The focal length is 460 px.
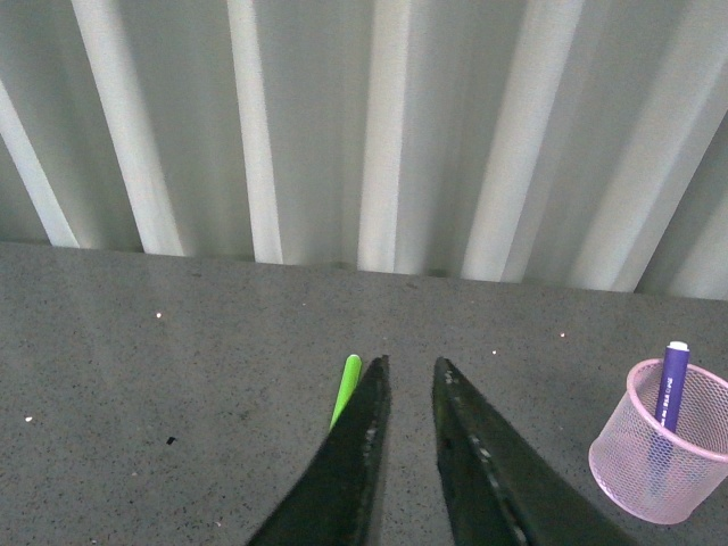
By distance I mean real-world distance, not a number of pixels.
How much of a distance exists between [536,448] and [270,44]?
465 mm

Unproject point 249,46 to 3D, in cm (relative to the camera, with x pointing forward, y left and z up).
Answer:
(45.0, 11.4, 23.3)

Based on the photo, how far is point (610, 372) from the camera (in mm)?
490

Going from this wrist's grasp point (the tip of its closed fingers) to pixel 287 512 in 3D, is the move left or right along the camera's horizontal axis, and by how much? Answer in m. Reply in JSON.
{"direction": "left", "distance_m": 0.019}

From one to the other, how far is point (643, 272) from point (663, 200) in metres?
0.119

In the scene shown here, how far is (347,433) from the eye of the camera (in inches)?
2.87

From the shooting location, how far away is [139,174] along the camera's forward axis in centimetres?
55.3

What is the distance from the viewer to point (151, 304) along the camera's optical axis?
1.782 ft

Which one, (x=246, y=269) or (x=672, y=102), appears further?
(x=246, y=269)

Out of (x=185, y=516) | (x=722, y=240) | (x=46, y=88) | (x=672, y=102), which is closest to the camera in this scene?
(x=185, y=516)

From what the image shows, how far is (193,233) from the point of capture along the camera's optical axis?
632mm

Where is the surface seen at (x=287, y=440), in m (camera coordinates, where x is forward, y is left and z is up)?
(0.397, 0.067, -0.142)

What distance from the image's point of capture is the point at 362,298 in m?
0.573

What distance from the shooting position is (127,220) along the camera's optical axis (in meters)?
0.649

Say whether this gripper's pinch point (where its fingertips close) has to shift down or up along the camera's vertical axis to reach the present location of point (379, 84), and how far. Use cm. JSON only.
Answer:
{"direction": "up", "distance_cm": 22.7}

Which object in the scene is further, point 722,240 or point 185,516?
point 722,240

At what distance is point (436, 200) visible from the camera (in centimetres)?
58.0

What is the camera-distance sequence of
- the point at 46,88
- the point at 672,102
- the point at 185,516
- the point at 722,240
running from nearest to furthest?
the point at 185,516
the point at 672,102
the point at 46,88
the point at 722,240

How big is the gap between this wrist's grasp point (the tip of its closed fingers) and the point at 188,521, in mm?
315

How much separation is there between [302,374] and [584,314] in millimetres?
362

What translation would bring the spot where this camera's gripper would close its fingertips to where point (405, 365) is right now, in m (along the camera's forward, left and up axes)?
(0.378, -0.035, -0.070)

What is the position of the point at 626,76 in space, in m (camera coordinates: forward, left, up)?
(0.498, -0.291, 0.224)

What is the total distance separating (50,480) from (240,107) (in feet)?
1.287

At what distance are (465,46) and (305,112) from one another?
0.189 metres

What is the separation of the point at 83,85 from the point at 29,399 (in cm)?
36.1

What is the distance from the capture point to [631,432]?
33.8cm

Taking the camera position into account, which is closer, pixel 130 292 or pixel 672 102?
pixel 672 102
